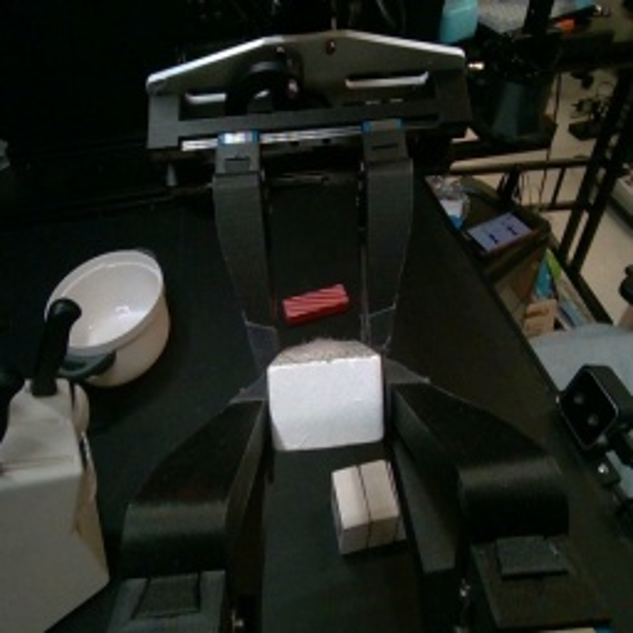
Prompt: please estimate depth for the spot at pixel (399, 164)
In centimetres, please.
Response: Around 15.8 centimetres.

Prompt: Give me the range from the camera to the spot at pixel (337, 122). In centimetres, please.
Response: Somewhere near 16.6 centimetres.

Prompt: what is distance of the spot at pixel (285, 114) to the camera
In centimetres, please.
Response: The spot at pixel (285, 114) sits about 16.5 centimetres away.

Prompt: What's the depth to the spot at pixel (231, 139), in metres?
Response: I'd say 0.161 metres.

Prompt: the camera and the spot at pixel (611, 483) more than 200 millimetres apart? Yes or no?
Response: Yes

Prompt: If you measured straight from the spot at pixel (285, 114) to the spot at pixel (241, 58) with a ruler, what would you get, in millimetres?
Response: 25 millimetres

